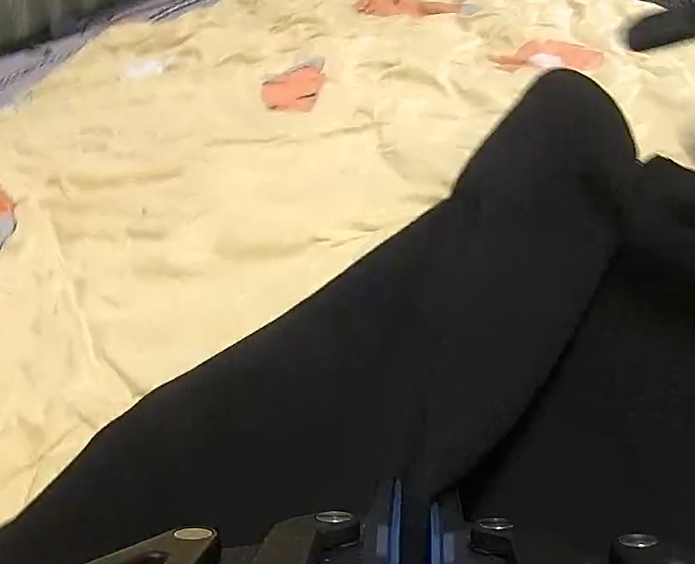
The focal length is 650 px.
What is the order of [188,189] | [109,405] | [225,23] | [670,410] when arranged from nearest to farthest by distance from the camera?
[670,410]
[109,405]
[188,189]
[225,23]

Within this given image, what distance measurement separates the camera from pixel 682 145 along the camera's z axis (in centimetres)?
30.1

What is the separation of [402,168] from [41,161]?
29.1cm

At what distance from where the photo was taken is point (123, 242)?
12.55 inches

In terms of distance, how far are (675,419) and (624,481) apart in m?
0.025

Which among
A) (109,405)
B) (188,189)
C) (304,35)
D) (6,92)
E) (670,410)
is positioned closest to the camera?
(670,410)

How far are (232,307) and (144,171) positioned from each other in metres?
0.167

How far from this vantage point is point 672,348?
18.0cm

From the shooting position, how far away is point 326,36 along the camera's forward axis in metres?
0.551

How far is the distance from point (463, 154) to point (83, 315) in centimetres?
19.9

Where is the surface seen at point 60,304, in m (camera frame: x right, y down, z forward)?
(-0.136, 0.008, 0.285)

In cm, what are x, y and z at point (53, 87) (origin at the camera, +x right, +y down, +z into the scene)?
(-32.6, -21.7, 64.1)

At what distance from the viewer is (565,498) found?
154 millimetres

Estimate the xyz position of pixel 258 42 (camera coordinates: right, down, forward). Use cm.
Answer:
(-8.8, -22.8, 58.5)

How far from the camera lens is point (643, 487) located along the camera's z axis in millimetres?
149

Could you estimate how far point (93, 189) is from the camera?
1.246 feet

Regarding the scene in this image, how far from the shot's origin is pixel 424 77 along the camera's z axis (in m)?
0.425

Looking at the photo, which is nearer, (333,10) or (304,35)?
(304,35)

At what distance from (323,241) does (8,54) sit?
106.4 cm

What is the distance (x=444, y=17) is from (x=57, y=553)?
22.94 inches

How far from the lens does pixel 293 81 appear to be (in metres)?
0.466

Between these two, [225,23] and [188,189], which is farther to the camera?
[225,23]

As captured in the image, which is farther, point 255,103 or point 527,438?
point 255,103
